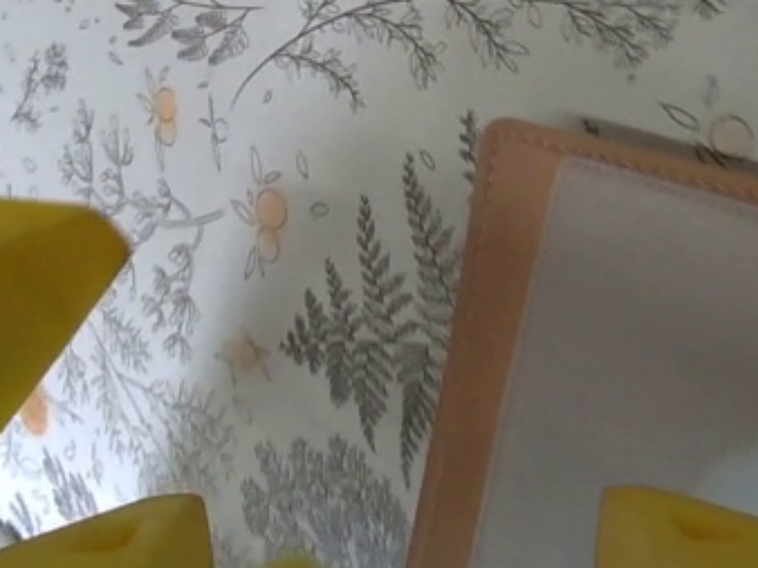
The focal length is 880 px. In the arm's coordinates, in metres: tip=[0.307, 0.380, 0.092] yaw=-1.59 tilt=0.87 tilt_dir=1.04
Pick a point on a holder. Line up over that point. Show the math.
Holder: at (727, 402)
Where the gripper would land: (731, 385)
Gap right in the picture ≈ -0.001 m
Gap up in the picture ≈ -0.003 m
Picture right, in the arm's axes = (cos(yaw), sin(yaw)) = (cos(-1.59), sin(-1.59)) = (-0.019, -1.000)
Picture up, in the arm's axes = (-sin(yaw), cos(yaw)) = (1.000, -0.019)
Move = gap right × picture right + gap up × picture up = -0.001 × (-0.019, -1.000) + (-0.003) × (1.000, -0.019) = (-0.003, 0.001) m
Target = tip + move = (0.307, 0.380) + (-0.003, 0.001) = (0.304, 0.381) m
Length of the move = √((-0.003)² + 0.001²) = 0.003 m
Lined up before moving (within 0.02 m)? 0.003 < 0.02, so yes
